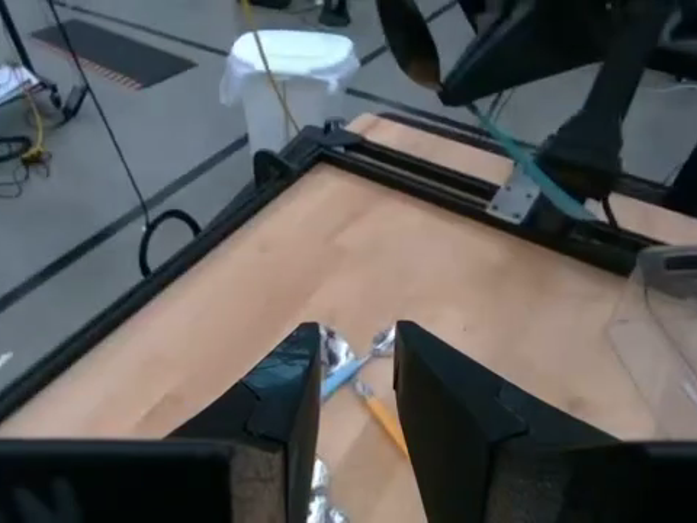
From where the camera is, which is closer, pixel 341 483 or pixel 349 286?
pixel 341 483

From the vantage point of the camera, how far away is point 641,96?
2705 mm

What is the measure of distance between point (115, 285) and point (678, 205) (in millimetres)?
1681

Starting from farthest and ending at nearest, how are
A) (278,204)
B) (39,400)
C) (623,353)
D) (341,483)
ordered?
(278,204) → (623,353) → (39,400) → (341,483)

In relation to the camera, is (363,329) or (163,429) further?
(363,329)

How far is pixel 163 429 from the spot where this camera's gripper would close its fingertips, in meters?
0.413

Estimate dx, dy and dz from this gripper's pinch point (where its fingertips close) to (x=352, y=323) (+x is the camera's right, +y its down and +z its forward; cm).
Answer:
(0.3, 5.2, 44.4)

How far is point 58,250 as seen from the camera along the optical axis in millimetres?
1798

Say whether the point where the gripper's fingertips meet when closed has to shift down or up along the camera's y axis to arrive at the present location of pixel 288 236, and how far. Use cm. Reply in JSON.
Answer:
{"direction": "up", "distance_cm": 5.6}

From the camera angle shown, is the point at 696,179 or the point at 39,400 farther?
the point at 696,179

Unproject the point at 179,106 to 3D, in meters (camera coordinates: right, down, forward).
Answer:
(-0.972, -0.887, 2.620)

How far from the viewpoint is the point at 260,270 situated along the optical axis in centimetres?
60.5

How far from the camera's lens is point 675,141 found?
7.830 ft

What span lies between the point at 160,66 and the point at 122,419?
3.073m

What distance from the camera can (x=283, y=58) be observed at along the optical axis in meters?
1.632

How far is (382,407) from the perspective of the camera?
1.547 feet

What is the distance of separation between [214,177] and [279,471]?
87.64 inches

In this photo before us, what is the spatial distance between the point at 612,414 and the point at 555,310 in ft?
0.439

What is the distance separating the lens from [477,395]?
0.071 m

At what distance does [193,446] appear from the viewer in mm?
34

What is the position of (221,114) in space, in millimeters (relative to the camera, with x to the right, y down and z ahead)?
(-709, -819, 2562)

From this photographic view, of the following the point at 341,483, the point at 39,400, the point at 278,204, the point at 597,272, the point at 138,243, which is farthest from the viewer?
the point at 138,243

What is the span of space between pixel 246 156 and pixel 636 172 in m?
1.785

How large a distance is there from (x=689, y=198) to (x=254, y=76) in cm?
132.3

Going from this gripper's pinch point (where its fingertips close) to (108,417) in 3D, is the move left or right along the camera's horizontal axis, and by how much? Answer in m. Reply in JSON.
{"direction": "left", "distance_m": 0.244}

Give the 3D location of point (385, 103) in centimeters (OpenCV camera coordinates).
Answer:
(19.6, -86.1, 260.2)

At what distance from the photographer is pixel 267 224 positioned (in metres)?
0.670
